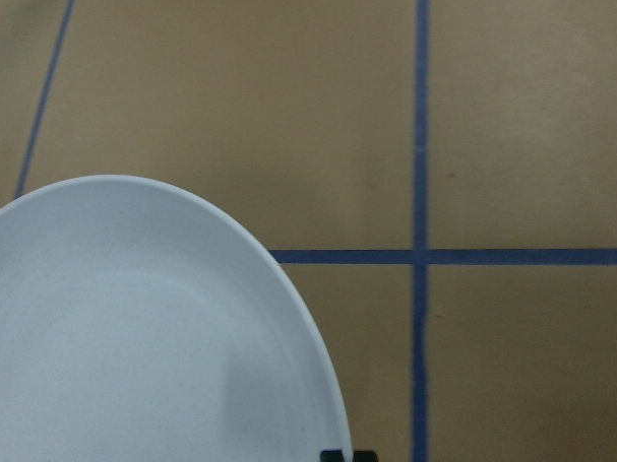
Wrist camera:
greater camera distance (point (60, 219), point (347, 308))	point (347, 308)
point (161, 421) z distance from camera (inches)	7.4
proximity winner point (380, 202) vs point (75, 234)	point (75, 234)
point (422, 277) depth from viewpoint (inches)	12.1
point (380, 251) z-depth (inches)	12.7
